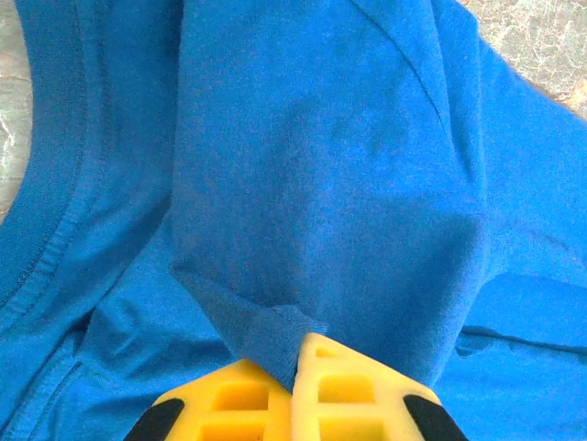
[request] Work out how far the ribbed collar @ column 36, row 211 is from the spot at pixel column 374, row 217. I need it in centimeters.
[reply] 15.3
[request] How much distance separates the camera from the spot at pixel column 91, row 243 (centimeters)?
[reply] 14.6
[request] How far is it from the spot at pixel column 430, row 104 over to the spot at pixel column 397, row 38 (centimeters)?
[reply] 3.9
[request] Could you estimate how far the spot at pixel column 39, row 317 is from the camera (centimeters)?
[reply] 14.4
